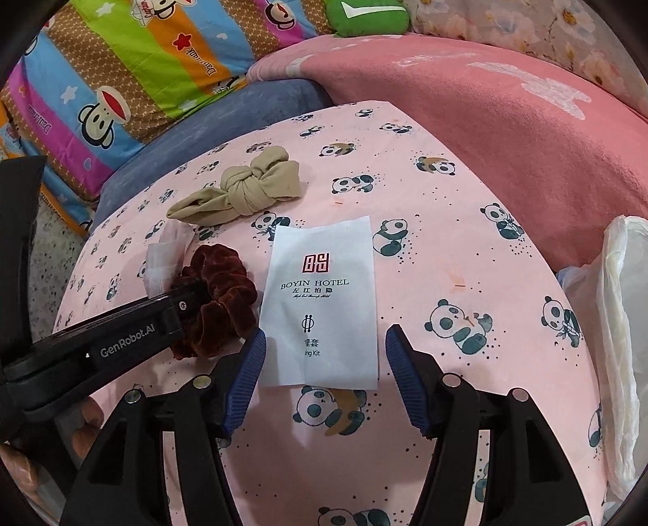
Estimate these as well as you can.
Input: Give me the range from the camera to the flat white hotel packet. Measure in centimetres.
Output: In camera coordinates, the flat white hotel packet has a depth of 13.2 centimeters.
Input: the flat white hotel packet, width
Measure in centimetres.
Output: Width-wise, the flat white hotel packet comes in at 6.3 centimeters.
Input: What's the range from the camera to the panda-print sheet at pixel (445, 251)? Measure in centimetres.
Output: The distance from the camera to the panda-print sheet is 13.8 centimeters.
